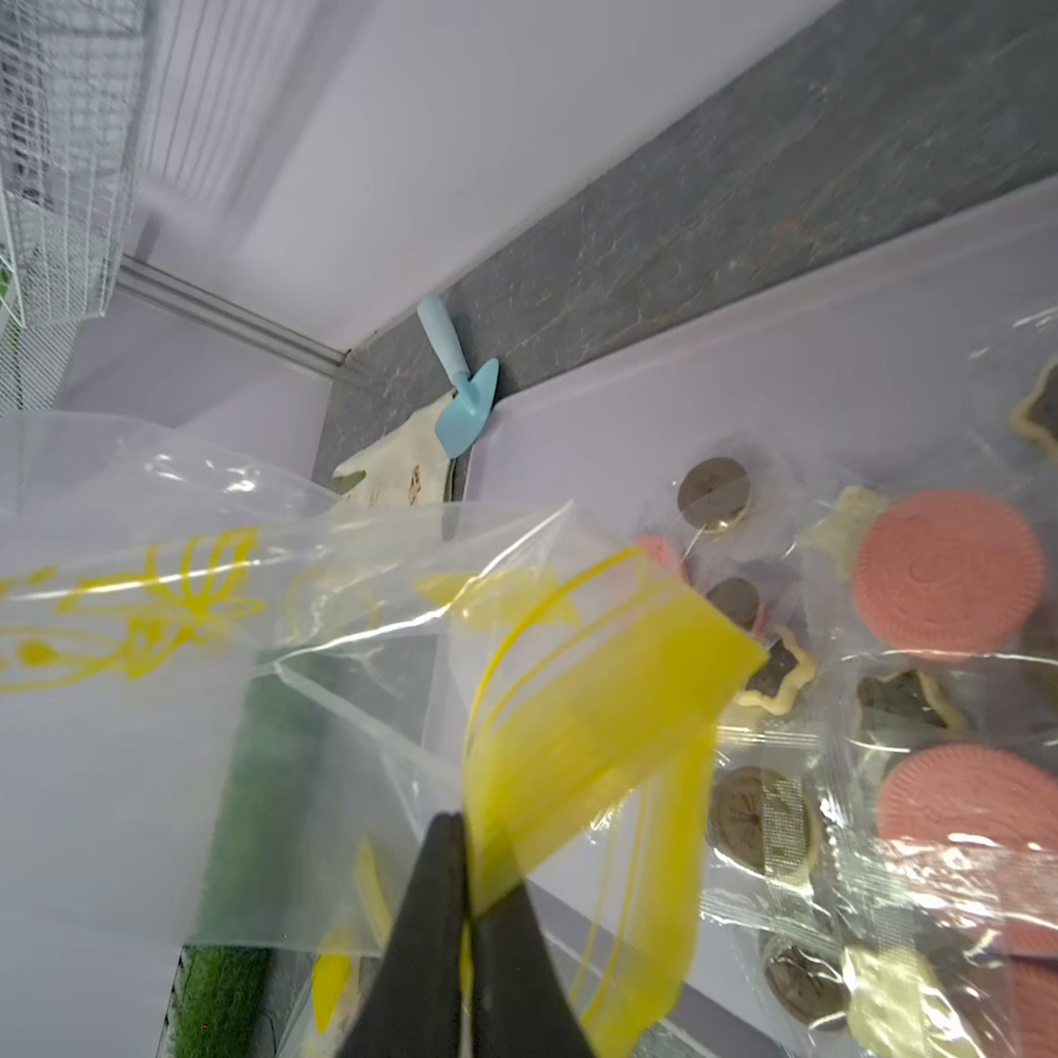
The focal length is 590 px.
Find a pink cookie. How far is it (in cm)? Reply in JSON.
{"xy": [945, 578], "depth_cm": 17.2}
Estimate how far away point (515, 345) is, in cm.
44.3
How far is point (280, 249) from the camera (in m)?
0.627
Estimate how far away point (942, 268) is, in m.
0.210
